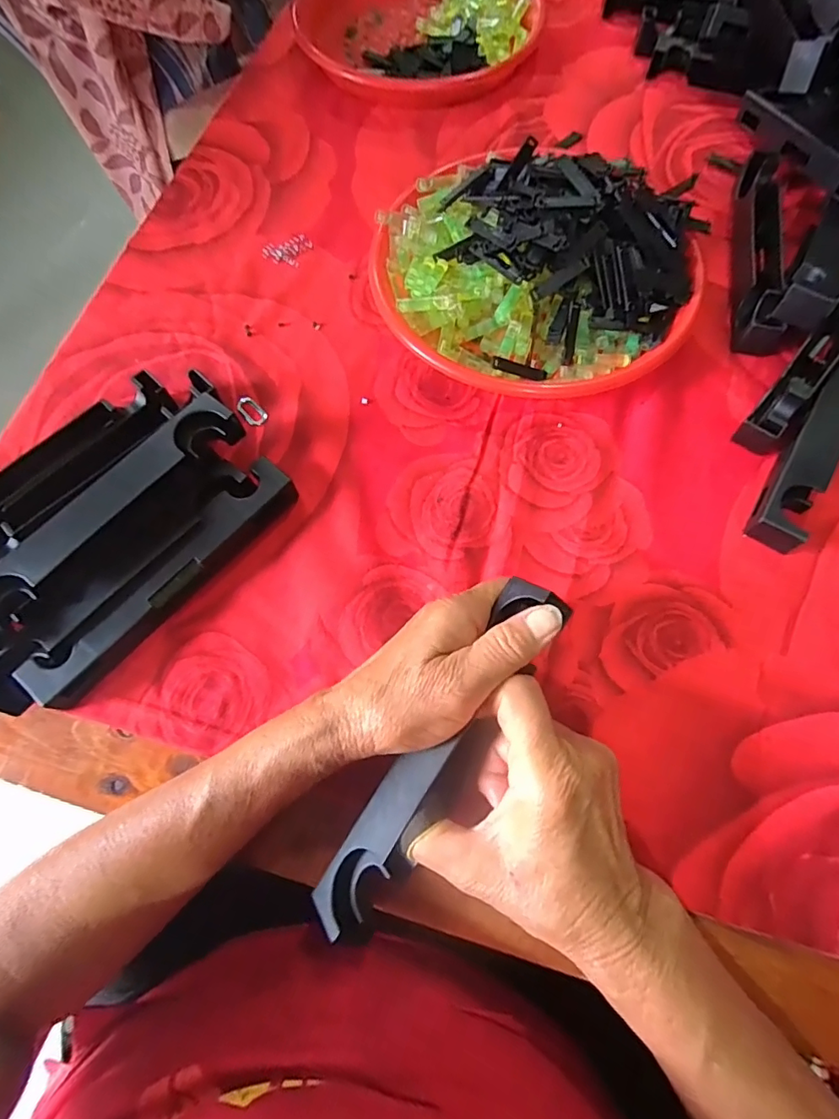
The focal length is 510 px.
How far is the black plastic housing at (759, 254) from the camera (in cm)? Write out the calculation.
Opposite edges: (760, 151), (760, 357)
Actual size ≈ 16.7 cm
Size in the image = 357 - 151 = 206 px
Distance from the camera = focal length × actual size / size in the image = 510 × 16.7 / 206 = 41.3 cm
